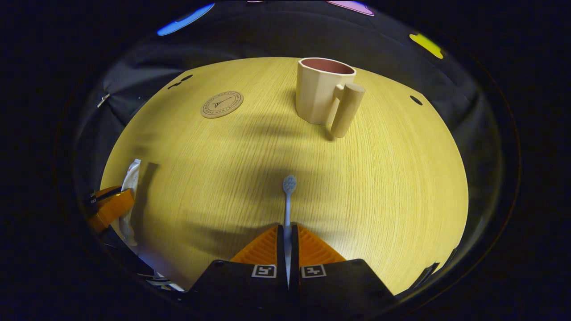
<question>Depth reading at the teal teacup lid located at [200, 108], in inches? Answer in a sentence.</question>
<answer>I can't find the teal teacup lid in this picture.</answer>
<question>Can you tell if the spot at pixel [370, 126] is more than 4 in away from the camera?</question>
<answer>yes</answer>
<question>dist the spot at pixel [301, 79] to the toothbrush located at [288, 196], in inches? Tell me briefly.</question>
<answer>Straight line: 6.6 in.</answer>
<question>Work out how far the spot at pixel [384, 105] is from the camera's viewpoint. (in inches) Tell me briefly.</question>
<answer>Roughly 9.4 in.</answer>
